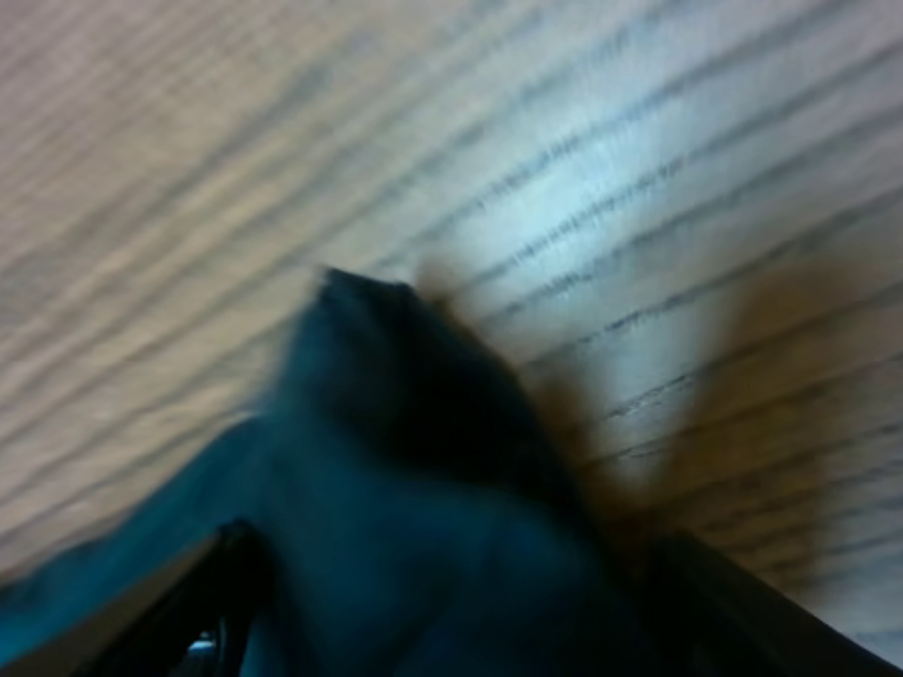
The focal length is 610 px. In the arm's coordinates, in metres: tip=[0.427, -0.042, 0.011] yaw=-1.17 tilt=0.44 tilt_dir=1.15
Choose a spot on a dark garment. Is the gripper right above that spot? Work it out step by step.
Dark garment: pixel (443, 580)
Where the gripper would land: (447, 559)
Gap right in the image ≈ 0.000 m
Gap up in the image ≈ -0.003 m
Image right, in the arm's axes = (cos(yaw), sin(yaw)) = (cos(-1.17), sin(-1.17)) = (0.390, -0.921)
Image up, in the arm's axes = (-sin(yaw), cos(yaw)) = (0.921, 0.390)
Move = gap right × image right + gap up × image up = 0.000 × (0.390, -0.921) + (-0.003) × (0.921, 0.390) = (-0.003, -0.001) m
Goal = tip + move = (0.427, -0.042) + (-0.003, -0.001) = (0.424, -0.043) m
Length of the move = √((-0.003)² + (-0.001)²) = 0.003 m
Lined up (within 0.02 m)? 0.003 < 0.02, so yes
